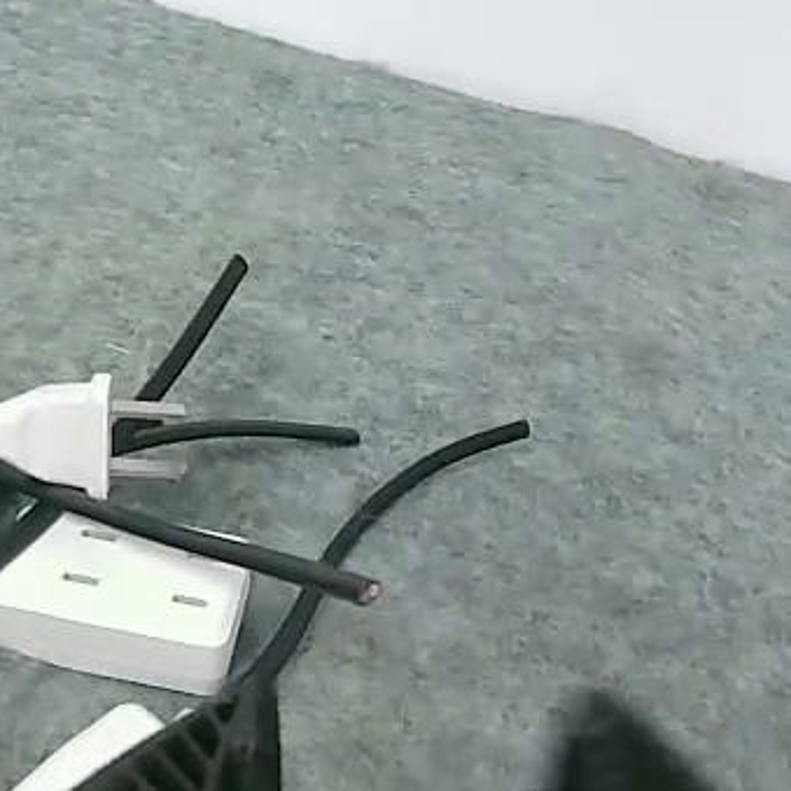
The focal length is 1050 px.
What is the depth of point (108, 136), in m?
0.306
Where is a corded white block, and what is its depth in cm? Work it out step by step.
Pixel: (103, 600)
Endpoints: (1, 571), (233, 642)
Size in the image = sqrt((233 - 1)^2 + (642 - 571)^2) = 243 px
Real size: about 4.7 cm
Depth = focal length * real size / size in the image = 1050 * 4.7 / 243 = 20.3 cm
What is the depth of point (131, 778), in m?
0.100
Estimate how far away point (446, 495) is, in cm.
25.7
